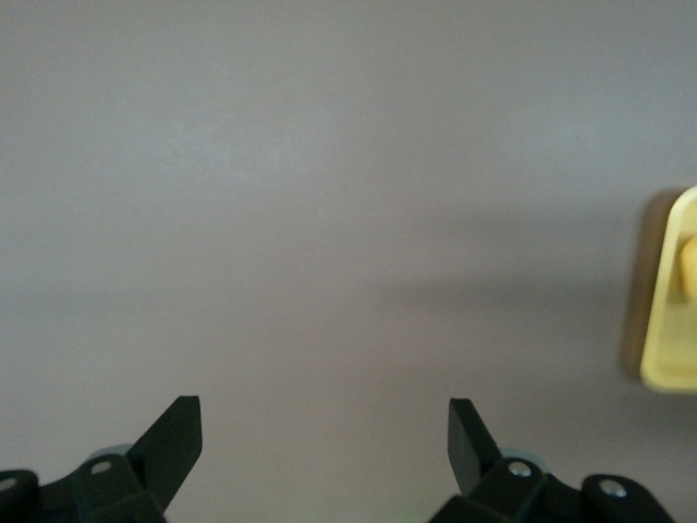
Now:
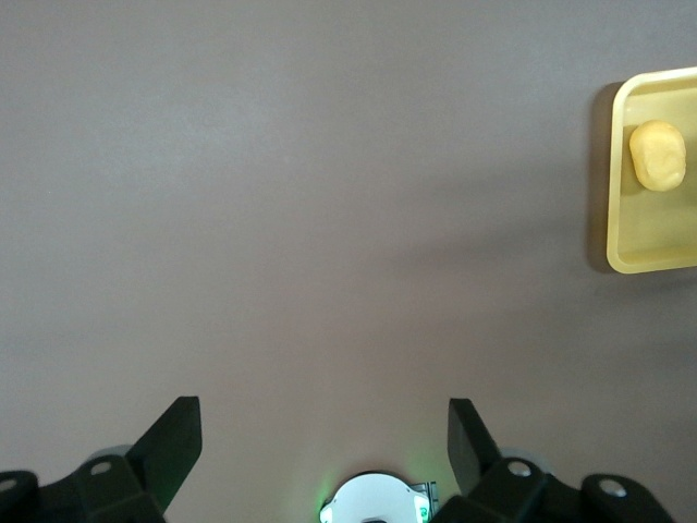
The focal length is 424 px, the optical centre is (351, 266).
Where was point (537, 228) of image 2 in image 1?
[572, 324]
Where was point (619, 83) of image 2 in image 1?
[680, 189]
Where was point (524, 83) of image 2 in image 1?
[579, 175]
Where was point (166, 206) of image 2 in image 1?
[189, 241]
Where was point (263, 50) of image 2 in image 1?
[315, 103]
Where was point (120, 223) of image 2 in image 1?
[140, 252]
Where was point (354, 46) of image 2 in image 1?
[409, 112]
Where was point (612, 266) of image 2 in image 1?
[648, 374]
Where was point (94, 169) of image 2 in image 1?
[124, 193]
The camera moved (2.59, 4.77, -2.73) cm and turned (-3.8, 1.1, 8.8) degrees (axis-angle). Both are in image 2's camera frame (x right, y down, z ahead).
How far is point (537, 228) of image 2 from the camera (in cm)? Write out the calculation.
Match in image 1: (572, 324)
Lens distortion: small
With the camera's turn undone = (572, 324) rotated by (3.8, -1.1, -8.8) degrees = (565, 262)
Disparity in y = 262 - 228 = 34 px
Pixels from centre = 262 - 266 = -4 px
Depth = (focal length · move down - pixels from centre · move ahead) / disparity = (424 · 4.77 - (-4) · (-2.73)) / 34 = (2022.48 - 10.92) / 34 = 2011.56 / 34 = 59.2 cm
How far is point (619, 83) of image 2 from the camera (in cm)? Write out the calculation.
Match in image 1: (680, 189)
Lens distortion: small
With the camera's turn undone = (680, 189) rotated by (3.8, -1.1, -8.8) degrees = (655, 112)
Disparity in x = 655 - 619 = 36 px
Pixels from centre = 655 - 351 = 304 px
Depth = (focal length · move right - pixels from centre · move ahead) / disparity = (424 · 2.59 - 304 · (-2.73)) / 36 = (1098.16 - (-829.92)) / 36 = 1928.08 / 36 = 53.6 cm
